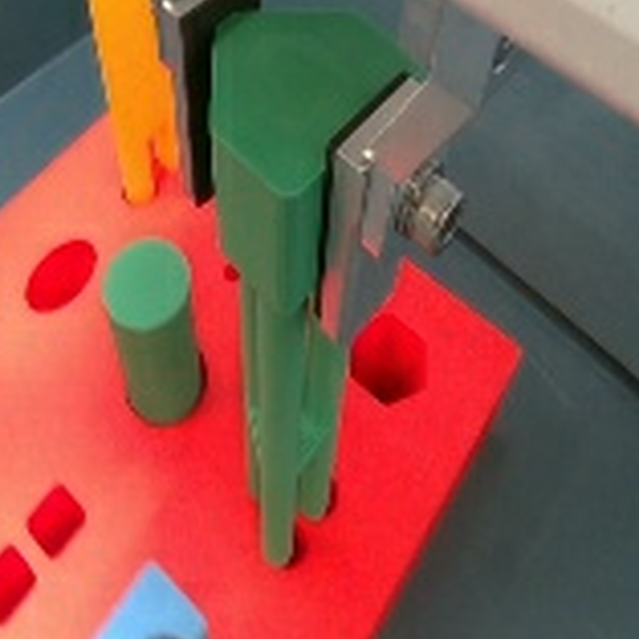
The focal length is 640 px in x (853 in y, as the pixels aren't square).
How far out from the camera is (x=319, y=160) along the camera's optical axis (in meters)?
0.121

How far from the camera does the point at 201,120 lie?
149 millimetres

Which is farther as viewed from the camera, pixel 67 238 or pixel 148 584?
pixel 67 238

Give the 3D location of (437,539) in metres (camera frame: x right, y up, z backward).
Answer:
(0.054, -0.076, -0.296)

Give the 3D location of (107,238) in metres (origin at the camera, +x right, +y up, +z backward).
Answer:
(-0.103, 0.030, -0.300)

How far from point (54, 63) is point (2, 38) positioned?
40 millimetres

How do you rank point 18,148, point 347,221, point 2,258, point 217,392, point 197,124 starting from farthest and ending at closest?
point 18,148
point 2,258
point 217,392
point 197,124
point 347,221

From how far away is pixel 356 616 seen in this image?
0.745 ft

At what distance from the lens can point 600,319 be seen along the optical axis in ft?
1.120

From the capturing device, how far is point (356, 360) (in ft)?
0.990

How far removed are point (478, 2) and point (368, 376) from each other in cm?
24.5

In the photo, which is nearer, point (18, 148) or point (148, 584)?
point (148, 584)

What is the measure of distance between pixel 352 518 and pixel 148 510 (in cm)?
7.9

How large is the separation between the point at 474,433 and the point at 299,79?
6.50 inches

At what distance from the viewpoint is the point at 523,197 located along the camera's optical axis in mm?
358

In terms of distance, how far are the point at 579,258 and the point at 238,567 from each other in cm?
22.0

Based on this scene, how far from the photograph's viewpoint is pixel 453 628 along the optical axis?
0.912 ft

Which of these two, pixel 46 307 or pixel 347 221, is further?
pixel 46 307

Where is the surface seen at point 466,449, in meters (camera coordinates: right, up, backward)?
(0.058, -0.040, -0.262)

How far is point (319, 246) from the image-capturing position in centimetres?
13.2

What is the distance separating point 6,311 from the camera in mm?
277

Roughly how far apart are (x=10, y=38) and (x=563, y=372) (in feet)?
1.229

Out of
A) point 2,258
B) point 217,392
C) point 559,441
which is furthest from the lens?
point 559,441
